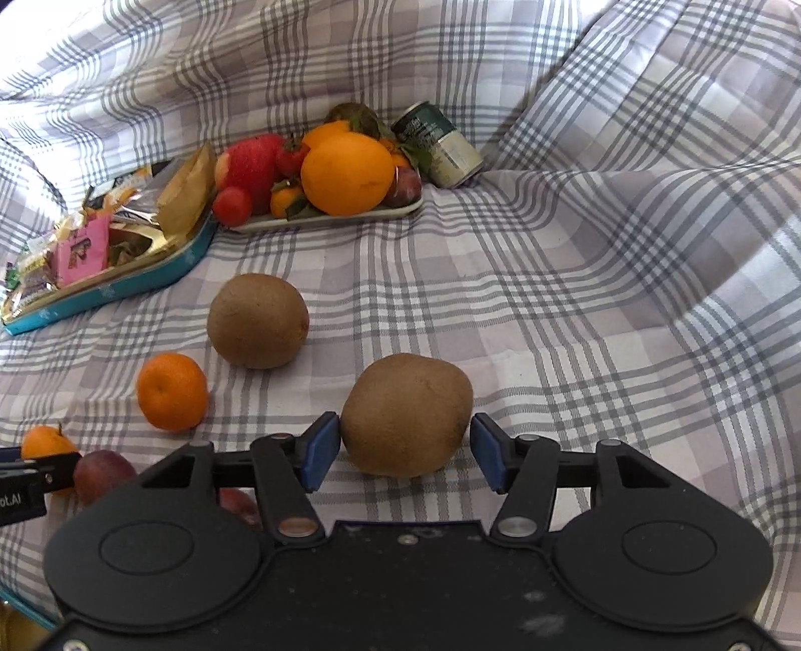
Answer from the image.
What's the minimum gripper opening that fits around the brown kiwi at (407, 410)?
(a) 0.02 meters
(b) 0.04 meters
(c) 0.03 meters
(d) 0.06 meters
(b)

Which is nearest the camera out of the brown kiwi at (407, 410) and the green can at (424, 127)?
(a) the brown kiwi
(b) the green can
(a)

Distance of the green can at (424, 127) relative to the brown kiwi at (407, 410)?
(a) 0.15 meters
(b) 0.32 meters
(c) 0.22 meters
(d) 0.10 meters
(b)

